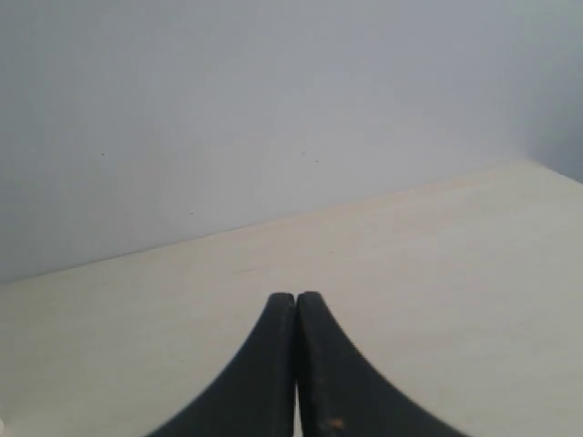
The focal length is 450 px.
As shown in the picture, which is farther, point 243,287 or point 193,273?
point 193,273

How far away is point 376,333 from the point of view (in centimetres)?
43.7

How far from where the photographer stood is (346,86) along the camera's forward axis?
25.89 inches

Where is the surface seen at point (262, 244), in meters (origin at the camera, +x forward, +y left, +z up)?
(0.657, 0.040, -0.064)

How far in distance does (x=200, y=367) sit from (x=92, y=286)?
0.933 feet

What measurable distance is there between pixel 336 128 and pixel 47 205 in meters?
0.453

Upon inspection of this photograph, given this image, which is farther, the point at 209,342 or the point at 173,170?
the point at 173,170

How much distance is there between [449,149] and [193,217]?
0.420 meters

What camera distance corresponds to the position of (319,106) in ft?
2.182

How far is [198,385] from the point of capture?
16.71 inches

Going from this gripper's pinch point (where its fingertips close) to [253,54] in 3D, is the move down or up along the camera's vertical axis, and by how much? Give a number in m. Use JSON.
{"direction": "up", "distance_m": 0.239}

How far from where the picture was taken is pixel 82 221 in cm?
70.2

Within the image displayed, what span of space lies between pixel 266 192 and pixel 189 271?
17.4 centimetres

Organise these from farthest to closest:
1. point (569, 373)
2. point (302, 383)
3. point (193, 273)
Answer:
point (193, 273), point (569, 373), point (302, 383)

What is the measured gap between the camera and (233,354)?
1.485ft

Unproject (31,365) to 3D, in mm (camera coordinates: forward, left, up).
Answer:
(508, 290, -185)

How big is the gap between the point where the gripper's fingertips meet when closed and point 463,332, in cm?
34.6

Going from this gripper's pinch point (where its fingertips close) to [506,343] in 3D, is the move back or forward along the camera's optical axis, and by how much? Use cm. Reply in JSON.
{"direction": "forward", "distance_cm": 27.3}

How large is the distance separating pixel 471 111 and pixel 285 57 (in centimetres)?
29.7

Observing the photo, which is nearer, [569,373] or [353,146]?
[569,373]

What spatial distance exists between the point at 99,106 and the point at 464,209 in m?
0.530

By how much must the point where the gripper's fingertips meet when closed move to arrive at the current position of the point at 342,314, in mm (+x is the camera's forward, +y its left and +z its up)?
(354, -55, -86)

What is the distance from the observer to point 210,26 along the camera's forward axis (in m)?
0.609

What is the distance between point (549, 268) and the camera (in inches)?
18.66

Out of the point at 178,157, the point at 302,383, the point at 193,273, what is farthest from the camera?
the point at 178,157

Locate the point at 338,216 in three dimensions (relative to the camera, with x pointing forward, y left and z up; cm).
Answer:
(69.3, -7.5, -2.3)

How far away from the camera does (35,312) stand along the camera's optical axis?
0.613 metres
